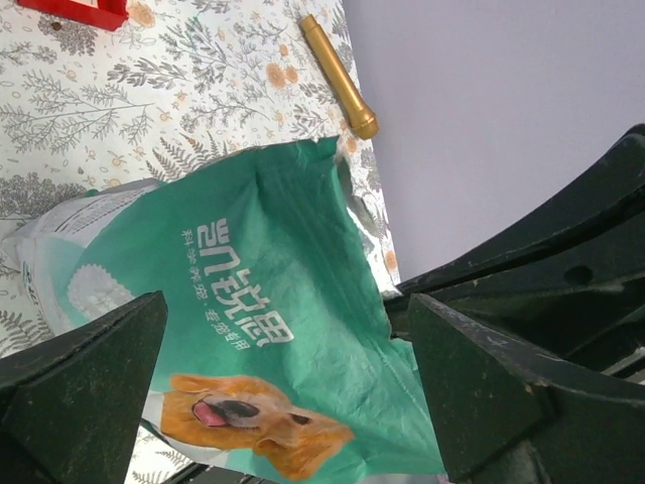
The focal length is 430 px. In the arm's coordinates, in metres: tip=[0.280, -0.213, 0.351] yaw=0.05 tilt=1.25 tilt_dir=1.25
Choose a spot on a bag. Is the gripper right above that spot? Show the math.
Bag: at (287, 402)
Going straight down, the gripper lands at: (210, 307)
Offset right in the image ≈ 0.043 m
Offset up in the image ≈ -0.041 m
Image right, in the arm's axes = (cos(yaw), sin(yaw)) = (cos(0.05), sin(0.05)) = (0.999, 0.050)
Image up, in the arm's axes = (-sin(yaw), cos(yaw)) = (-0.050, 0.999)
Move = offset right · image right + offset up · image up = 0.043 · (0.999, 0.050) + (-0.041) · (-0.050, 0.999) = (0.045, -0.039) m
New position = tip + move = (0.280, -0.213) + (0.045, -0.039) = (0.325, -0.252) m
Distance to move = √(0.045² + (-0.039)²) = 0.060 m
Lined up (within 0.02 m)? 0.060 ≥ 0.02, so no
